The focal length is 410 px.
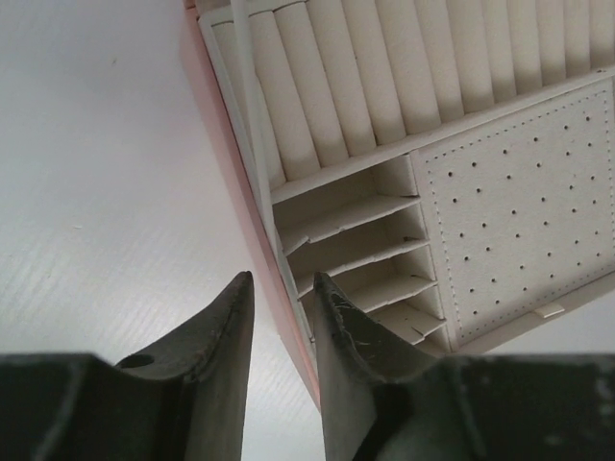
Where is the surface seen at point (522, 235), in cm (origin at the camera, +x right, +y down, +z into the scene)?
(9.8, 0.2, 19.3)

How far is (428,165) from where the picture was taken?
0.170 metres

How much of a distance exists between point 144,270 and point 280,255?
3.99 inches

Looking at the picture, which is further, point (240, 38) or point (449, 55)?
point (449, 55)

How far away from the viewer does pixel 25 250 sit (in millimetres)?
195

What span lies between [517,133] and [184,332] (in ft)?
0.528

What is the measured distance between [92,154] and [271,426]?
0.646ft

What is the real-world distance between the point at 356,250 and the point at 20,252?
16.2 cm

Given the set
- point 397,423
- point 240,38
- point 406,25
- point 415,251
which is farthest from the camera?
point 415,251

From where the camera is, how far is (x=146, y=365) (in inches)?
2.65

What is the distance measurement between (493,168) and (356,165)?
0.214 ft

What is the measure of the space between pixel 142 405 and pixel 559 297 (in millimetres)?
221

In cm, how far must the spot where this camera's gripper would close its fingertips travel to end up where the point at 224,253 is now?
8.7

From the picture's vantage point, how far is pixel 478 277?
19.1 centimetres

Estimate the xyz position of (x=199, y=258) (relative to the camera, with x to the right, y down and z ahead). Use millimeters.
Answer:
(-60, 16, 224)

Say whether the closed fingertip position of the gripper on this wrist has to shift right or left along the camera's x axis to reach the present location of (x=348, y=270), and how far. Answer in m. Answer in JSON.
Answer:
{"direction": "right", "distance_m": 0.026}

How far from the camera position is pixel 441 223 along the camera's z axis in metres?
0.178

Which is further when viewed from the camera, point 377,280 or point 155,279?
point 155,279

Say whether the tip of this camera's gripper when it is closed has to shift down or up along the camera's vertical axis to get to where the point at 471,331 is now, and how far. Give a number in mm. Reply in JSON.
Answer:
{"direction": "down", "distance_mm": 29}

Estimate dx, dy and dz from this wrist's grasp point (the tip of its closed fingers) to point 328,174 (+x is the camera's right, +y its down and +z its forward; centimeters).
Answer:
(1.7, -3.9, 0.6)

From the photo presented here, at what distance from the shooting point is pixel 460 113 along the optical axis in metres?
0.173

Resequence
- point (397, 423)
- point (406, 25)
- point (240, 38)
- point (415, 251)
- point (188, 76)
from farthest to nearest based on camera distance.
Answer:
1. point (188, 76)
2. point (415, 251)
3. point (406, 25)
4. point (240, 38)
5. point (397, 423)

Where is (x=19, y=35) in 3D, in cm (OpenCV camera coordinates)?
(-12.7, -8.6, 17.4)

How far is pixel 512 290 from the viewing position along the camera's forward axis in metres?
0.199

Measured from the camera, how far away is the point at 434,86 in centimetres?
16.8

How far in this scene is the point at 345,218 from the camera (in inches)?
6.56

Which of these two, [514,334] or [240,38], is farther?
[514,334]
